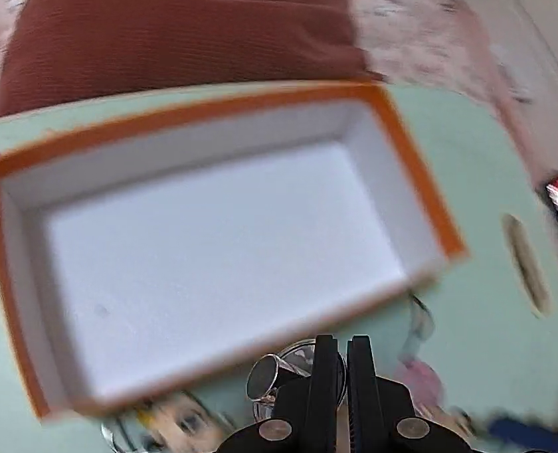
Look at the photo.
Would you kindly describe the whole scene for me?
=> An open, empty box or tray with a white inside and an orange rim fills much of the view, resting on a pale green surface with some colourful printed figures. A dark reddish-brown item lies behind it, near a pale pinkish patterned area. Black gripper fingers reach in from the bottom edge, and much of the picture is blurry.
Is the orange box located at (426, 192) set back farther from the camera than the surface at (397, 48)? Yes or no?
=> No.
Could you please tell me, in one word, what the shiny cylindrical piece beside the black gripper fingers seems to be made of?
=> Metal
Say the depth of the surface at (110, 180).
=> Approx. 23.8 centimetres.
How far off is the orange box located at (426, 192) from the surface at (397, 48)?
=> Approx. 44.0 centimetres.
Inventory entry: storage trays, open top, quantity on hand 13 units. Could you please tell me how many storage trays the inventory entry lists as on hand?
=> The entry lists 13 units on hand.
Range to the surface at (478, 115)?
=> Approx. 37.9 centimetres.
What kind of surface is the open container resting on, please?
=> A pale green surface with colourful printed figures
